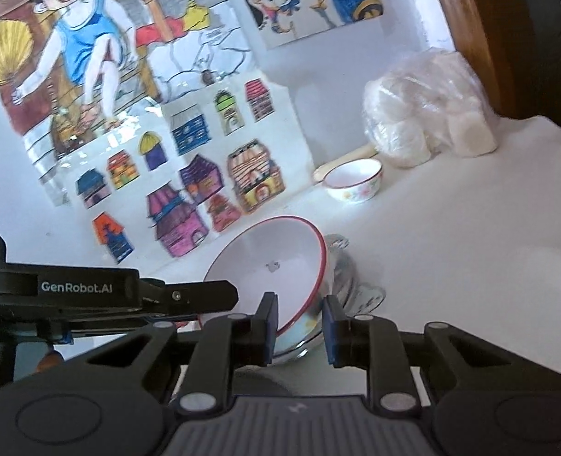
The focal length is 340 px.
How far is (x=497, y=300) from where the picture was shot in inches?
9.07

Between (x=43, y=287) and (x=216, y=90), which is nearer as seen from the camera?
(x=43, y=287)

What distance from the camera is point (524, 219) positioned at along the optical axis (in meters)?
0.29

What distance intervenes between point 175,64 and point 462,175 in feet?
1.40

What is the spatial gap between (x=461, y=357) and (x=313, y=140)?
0.51 metres

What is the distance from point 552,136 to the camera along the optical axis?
1.218ft

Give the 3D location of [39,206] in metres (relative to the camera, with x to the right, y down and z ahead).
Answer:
(-0.361, -0.029, 0.417)

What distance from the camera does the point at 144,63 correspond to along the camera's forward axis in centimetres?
41.8

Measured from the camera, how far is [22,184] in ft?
1.30

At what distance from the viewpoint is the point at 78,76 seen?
0.39 metres

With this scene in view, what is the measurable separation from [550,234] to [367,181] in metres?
0.24

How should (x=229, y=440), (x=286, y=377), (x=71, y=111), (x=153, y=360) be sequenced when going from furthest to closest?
(x=71, y=111) > (x=286, y=377) > (x=153, y=360) > (x=229, y=440)

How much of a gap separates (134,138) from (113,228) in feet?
0.45

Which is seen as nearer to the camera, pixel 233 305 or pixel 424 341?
pixel 424 341

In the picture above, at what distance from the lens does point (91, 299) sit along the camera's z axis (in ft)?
0.40

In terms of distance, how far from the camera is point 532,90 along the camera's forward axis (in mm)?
527

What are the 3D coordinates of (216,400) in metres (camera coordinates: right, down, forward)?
(-0.012, 0.032, 0.057)

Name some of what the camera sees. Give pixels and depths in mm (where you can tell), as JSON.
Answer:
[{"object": "steel bowl", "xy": [341, 269]}, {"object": "white counter", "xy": [502, 269], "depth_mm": 253}]
